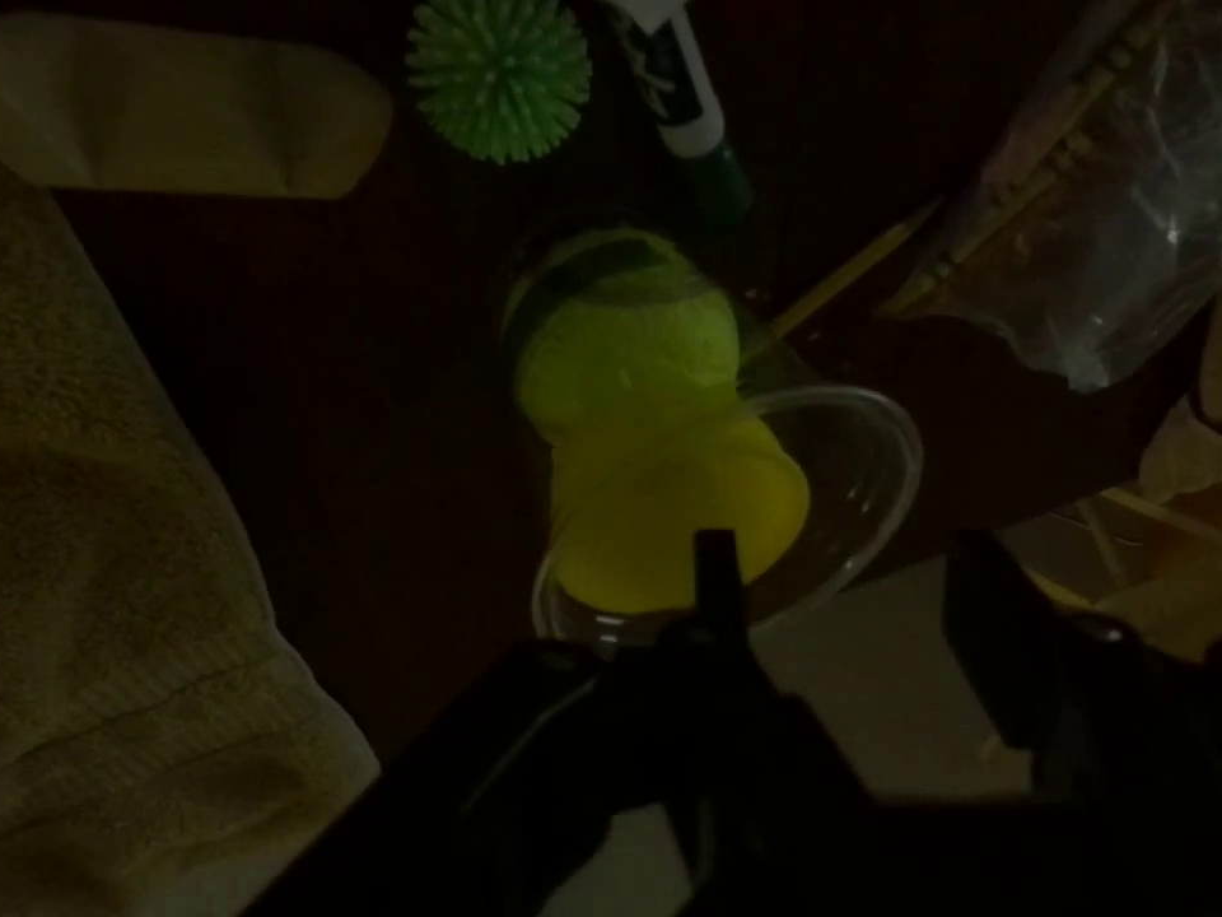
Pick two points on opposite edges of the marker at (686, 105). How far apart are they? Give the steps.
Real size ≈ 1.7 cm
Opposite edges: (650, 118), (716, 95)
Size in the image = √((716 - 650)² + (118 - 95)²) = 70 px
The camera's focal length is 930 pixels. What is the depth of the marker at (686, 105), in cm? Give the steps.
Depth = focal length × real size / size in the image = 930 × 1.7 / 70 = 22.6 cm
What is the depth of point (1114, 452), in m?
0.512
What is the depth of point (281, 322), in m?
0.241
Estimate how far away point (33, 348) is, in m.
0.209
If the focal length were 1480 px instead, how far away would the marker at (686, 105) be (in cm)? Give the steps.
Depth = focal length × real size / size in the image = 1480 × 1.7 / 70 = 35.9 cm
